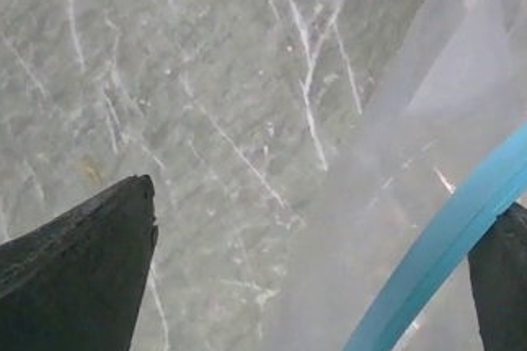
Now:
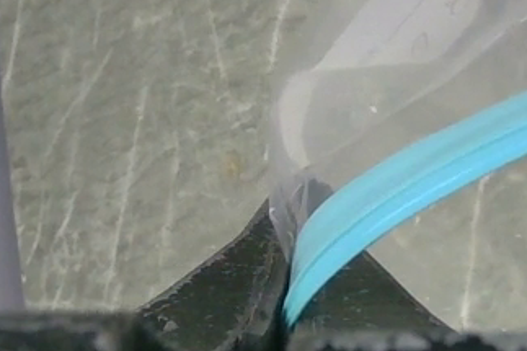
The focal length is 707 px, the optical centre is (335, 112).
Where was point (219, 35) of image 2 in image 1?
[24, 57]
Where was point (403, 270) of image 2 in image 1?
[273, 196]
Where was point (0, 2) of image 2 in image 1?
out of view
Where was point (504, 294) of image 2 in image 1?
[362, 180]
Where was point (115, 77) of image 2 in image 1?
out of view
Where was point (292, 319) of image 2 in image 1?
on the gripper
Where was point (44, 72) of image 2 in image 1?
out of view
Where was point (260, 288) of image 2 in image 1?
on the gripper
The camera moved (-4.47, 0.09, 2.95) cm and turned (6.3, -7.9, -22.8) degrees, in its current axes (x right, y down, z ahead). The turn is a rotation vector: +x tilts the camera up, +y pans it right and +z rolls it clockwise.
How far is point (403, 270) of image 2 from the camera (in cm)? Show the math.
Same point in image 1: (273, 196)
Lens distortion: small
With the camera's turn undone = (273, 196) rotated by (-6.3, 7.9, 22.8) degrees = (324, 262)
Shift in x = 324 − 403 = -79 px
Pixels from centre = 324 − 335 = -11 px
Depth = (focal length × move right − pixels from centre × move ahead) / shift = (707 × (-4.47) − (-11) × 2.95) / (-79) = (-3160.29 − (-32.45)) / (-79) = -3127.84 / (-79) = 39.6 cm
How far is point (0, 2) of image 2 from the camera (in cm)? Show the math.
Same point in image 1: out of view, so can't triangulate
Depth by eye ≈ 52.6 cm
